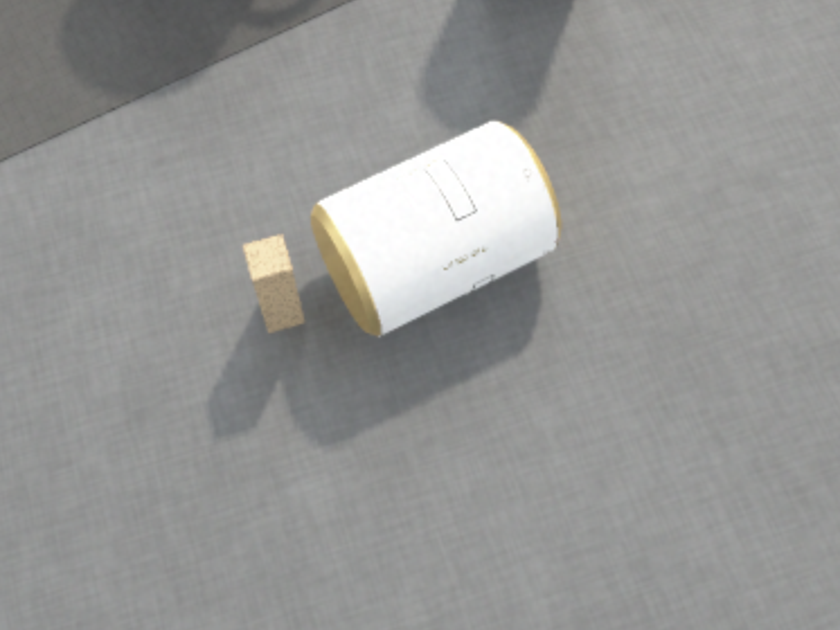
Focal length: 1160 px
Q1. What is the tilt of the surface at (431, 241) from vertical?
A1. Around 57 degrees.

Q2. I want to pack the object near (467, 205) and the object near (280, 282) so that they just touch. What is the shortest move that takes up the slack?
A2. Around 1.9 cm.

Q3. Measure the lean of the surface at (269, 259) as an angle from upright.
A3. Around 90 degrees.

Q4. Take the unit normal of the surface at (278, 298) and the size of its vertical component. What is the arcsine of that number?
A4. Around 0 degrees.

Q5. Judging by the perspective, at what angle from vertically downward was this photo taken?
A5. Around 24 degrees.

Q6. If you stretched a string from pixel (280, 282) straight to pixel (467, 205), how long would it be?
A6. Around 9.8 cm.

